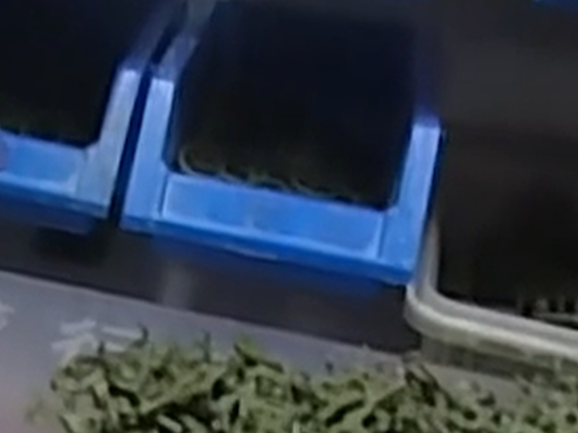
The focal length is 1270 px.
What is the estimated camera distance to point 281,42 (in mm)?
641

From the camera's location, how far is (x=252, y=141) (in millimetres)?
615

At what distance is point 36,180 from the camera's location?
1.752 feet

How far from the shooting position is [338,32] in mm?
646

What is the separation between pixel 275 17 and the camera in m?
0.64

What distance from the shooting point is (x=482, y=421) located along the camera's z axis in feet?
1.44

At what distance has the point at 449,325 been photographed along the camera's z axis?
1.758 ft

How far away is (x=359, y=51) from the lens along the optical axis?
643mm

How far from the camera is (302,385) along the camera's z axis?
1.458ft

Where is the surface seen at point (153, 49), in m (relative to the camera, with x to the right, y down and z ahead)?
(-0.060, -0.075, 0.570)
